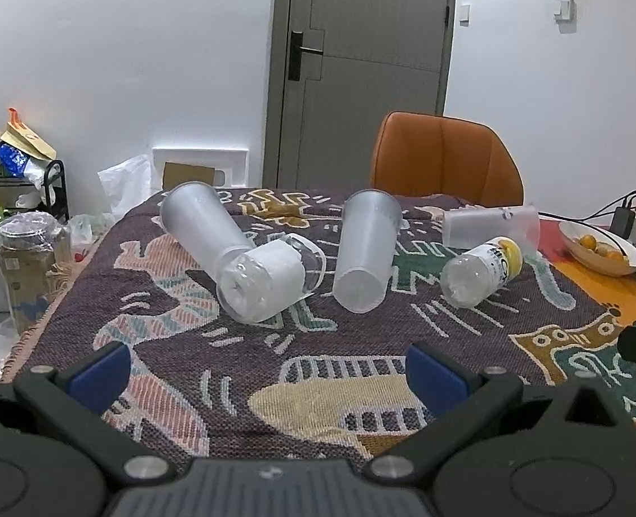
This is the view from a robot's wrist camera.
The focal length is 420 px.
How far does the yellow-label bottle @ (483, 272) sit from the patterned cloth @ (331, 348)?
8.0 inches.
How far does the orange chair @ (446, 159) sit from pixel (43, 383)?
45.5 inches.
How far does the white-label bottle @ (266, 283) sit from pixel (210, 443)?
6.5 inches.
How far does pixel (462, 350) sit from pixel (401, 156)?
28.6 inches.
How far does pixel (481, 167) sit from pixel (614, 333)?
30.2 inches.
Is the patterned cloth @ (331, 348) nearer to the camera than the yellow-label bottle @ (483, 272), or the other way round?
The patterned cloth.
